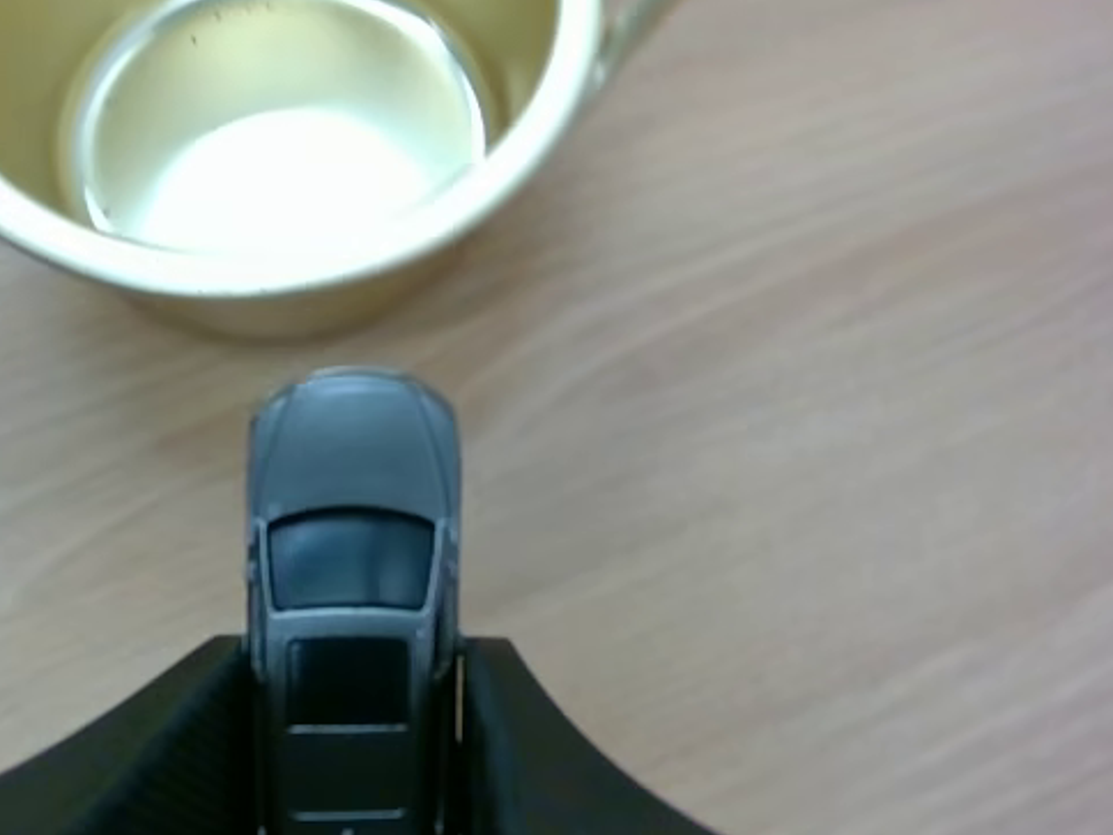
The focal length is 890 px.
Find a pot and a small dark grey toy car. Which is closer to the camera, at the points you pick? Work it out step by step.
Pot: pixel (251, 65), depth ≈ 26.9 cm
Small dark grey toy car: pixel (348, 629), depth ≈ 10.4 cm
Depths: 10.4 < 26.9
Answer: small dark grey toy car
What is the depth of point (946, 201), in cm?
27.4
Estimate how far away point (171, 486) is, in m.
0.233
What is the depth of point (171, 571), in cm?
22.7
